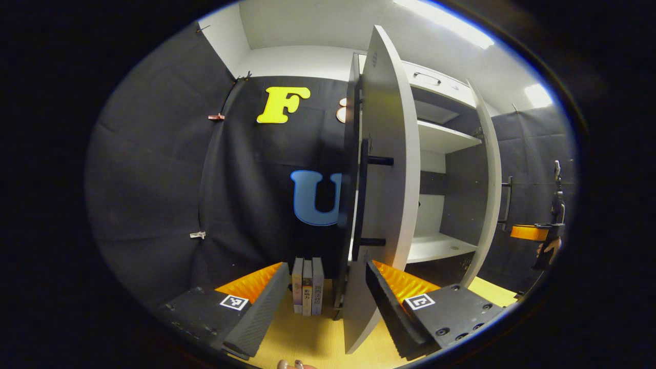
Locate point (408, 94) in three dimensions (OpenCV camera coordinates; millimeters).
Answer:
(89, -117, 137)

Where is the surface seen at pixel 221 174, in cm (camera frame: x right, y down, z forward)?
(-54.7, -7.5, 71.5)

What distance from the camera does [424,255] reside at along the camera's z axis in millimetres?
396

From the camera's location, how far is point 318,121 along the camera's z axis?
88.6cm

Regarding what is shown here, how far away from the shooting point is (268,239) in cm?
80.9

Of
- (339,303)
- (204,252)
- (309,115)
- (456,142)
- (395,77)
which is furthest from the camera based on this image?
(309,115)

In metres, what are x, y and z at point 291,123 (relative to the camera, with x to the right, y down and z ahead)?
(-0.207, -0.412, 0.848)

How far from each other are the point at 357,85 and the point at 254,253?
0.99 meters

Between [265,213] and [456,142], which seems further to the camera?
[265,213]

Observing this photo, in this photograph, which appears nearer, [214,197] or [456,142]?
[456,142]

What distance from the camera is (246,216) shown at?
2.527 ft

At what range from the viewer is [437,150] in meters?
0.62

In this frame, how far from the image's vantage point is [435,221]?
658 mm

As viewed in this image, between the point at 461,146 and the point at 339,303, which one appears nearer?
the point at 339,303

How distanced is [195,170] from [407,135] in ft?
2.57

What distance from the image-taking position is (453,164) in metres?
0.60

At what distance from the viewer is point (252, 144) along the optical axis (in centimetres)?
78.4

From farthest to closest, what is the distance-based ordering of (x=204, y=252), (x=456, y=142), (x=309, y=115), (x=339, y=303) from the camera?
(x=309, y=115) → (x=204, y=252) → (x=456, y=142) → (x=339, y=303)

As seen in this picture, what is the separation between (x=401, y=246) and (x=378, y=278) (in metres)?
0.05

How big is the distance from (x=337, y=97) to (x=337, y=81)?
18.2 cm

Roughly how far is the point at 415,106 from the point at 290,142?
66.0cm

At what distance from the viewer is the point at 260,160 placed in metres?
0.80

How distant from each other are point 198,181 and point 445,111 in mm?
1161
